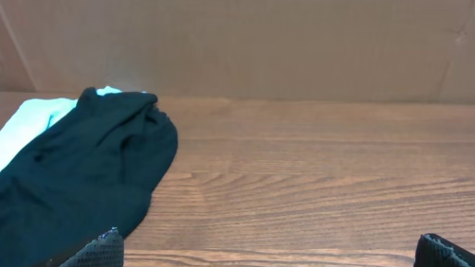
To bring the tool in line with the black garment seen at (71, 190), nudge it left.
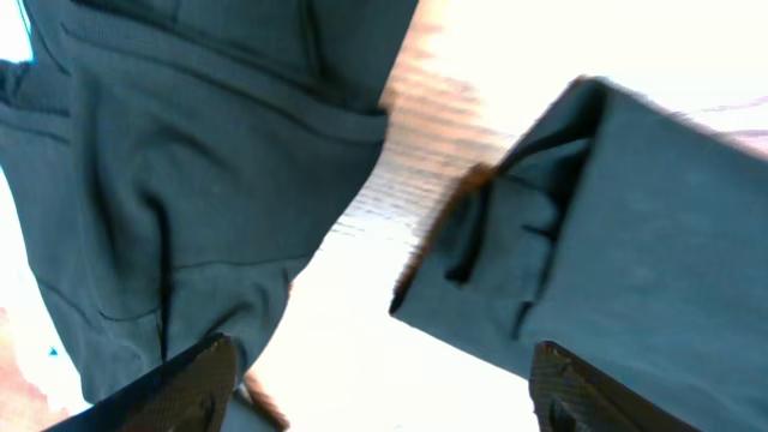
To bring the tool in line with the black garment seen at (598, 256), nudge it right.
